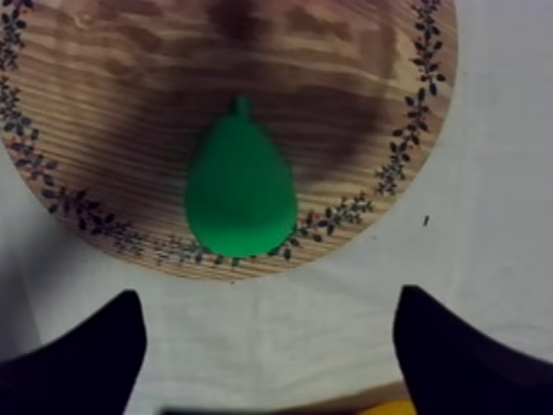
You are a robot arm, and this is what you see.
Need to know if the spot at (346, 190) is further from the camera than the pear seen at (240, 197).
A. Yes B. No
A
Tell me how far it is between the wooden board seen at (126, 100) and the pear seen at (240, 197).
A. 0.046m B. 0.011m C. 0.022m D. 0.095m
D
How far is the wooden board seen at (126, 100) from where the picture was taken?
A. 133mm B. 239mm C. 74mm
B
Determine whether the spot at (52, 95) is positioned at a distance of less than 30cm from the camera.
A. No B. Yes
B
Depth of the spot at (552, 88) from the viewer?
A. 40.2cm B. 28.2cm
B
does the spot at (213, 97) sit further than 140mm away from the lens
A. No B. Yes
B
